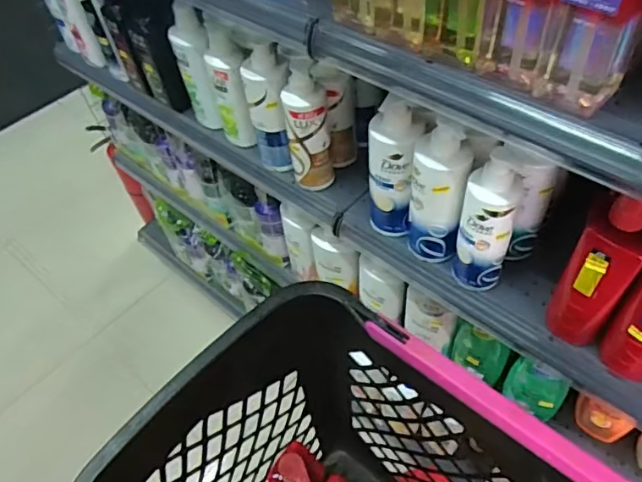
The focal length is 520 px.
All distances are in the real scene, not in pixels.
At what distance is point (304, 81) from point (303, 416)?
0.50m

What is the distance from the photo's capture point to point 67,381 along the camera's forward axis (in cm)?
157.6

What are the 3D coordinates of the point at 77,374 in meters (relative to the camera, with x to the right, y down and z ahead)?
(-0.712, 0.392, 1.578)

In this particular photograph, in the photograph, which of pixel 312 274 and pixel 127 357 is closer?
pixel 312 274

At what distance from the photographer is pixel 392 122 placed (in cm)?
66.5

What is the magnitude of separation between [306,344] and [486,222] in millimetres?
295

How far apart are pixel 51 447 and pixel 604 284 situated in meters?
1.49

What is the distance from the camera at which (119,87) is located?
3.942ft

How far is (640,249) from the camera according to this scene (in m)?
0.51

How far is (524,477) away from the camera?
559mm

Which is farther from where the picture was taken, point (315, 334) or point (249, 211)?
point (249, 211)

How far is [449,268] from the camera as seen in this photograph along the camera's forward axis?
75.3 centimetres

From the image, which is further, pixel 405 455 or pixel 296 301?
pixel 405 455

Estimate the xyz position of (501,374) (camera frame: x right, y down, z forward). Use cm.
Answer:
(32.3, 23.9, 91.3)

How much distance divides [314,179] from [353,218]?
3.66 inches

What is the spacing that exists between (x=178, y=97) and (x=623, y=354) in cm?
86.3

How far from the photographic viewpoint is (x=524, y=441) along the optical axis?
1.645 ft

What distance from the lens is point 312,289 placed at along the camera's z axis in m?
0.62

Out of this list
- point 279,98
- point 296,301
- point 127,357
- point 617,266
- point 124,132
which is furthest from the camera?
point 127,357

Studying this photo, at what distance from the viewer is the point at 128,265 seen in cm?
188.6

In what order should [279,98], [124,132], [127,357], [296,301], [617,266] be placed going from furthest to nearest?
[127,357], [124,132], [279,98], [296,301], [617,266]

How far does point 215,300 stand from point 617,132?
1324 mm

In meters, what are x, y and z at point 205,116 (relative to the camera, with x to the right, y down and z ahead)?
(-0.213, -0.232, 0.980)
